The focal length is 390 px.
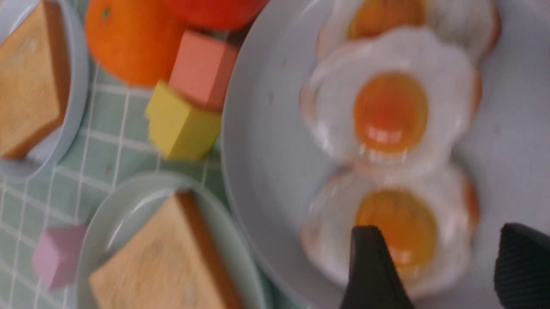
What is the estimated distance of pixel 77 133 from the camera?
369 mm

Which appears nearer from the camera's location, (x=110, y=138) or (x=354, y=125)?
(x=354, y=125)

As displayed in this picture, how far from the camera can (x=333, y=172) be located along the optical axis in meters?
0.221

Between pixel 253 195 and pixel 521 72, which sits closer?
pixel 521 72

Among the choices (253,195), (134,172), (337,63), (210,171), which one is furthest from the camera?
(134,172)

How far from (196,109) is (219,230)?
0.083 metres

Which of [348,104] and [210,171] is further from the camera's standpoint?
[210,171]

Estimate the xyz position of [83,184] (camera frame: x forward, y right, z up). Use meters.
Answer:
(0.364, -0.186, -0.021)

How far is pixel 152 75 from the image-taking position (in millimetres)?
266

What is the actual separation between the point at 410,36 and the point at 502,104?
5.3 centimetres

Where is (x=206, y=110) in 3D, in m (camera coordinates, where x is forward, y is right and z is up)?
(0.253, -0.050, 0.033)

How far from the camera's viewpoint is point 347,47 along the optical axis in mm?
205

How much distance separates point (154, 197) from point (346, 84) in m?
0.174

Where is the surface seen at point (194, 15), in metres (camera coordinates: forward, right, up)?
(0.224, -0.051, 0.084)

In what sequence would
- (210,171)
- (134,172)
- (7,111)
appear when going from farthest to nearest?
(7,111), (134,172), (210,171)

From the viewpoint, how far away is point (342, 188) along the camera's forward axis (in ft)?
0.704

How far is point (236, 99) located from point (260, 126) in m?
0.023

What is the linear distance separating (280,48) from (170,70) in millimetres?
79

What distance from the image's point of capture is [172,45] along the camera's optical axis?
257 mm

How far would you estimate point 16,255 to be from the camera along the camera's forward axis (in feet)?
1.419

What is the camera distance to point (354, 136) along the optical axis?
201 mm

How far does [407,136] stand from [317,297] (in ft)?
0.324

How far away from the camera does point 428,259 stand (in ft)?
0.599
